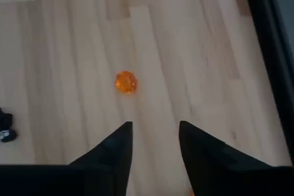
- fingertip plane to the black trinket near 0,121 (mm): 49
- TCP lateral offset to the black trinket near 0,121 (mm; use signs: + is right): -136
